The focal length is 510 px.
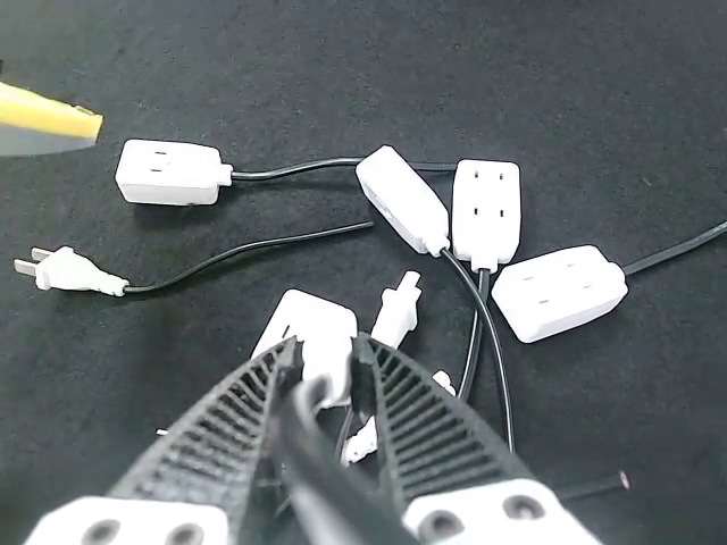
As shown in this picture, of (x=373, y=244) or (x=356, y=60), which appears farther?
(x=356, y=60)

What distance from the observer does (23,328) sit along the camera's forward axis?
245 mm

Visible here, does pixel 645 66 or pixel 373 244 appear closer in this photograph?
pixel 373 244

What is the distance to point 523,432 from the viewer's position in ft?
0.66

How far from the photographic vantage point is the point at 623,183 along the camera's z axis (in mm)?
254

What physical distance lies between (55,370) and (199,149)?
0.13 m

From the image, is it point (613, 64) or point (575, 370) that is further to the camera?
point (613, 64)

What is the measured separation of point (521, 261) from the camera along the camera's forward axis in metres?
0.24

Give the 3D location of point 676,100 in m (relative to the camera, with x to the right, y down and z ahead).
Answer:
(0.170, -0.088, 0.276)

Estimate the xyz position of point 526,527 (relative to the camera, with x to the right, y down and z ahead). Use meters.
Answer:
(0.025, 0.038, 0.075)

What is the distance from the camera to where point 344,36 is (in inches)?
12.76

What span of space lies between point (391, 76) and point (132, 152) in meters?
0.15

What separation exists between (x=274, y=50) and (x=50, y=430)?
24.3cm

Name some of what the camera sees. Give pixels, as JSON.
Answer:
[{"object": "black cord", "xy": [298, 436]}]

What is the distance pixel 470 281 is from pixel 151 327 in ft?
0.48

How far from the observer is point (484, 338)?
0.729ft

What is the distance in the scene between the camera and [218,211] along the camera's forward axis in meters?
0.27

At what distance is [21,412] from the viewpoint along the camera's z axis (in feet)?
0.74
